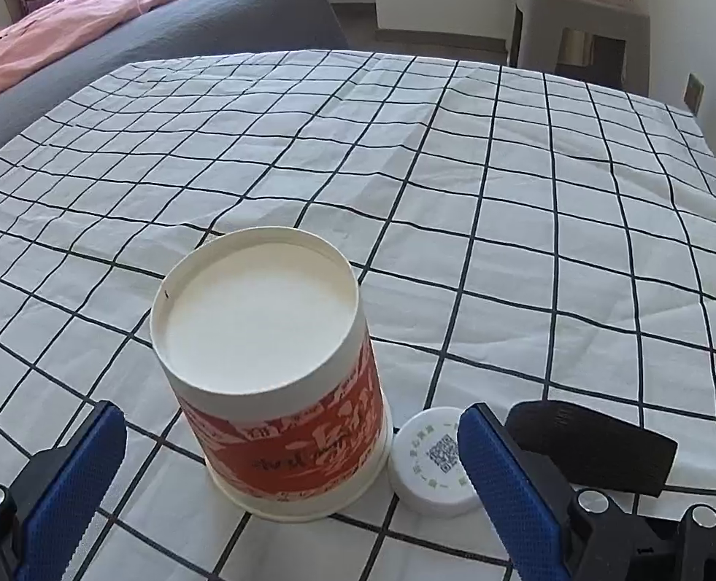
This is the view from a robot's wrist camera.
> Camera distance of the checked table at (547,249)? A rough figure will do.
23 cm
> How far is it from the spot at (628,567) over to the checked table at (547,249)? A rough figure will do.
19 cm
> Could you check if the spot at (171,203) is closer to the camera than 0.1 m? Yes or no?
No
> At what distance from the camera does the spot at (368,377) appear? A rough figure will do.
12 cm
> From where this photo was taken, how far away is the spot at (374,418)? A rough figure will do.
13 cm
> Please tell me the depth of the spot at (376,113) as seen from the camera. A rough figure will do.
34 cm
